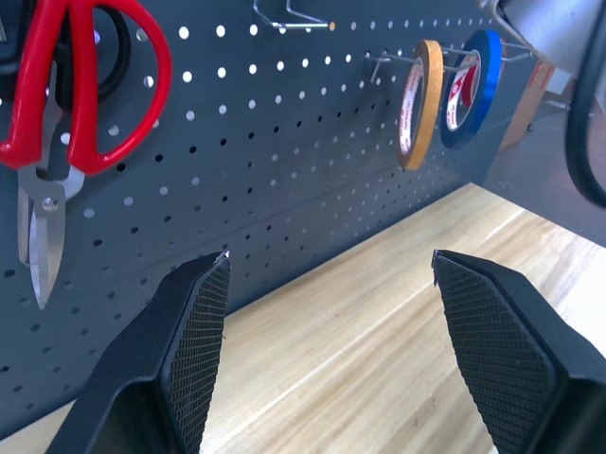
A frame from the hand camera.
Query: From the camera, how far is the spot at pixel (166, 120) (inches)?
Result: 8.9
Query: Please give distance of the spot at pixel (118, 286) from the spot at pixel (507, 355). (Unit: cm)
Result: 26.3
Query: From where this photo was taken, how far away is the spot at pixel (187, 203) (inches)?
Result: 10.7
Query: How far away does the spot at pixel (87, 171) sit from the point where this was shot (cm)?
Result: 18.9
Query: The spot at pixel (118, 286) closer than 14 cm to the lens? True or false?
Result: False.
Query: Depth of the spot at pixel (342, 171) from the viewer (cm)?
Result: 38.5
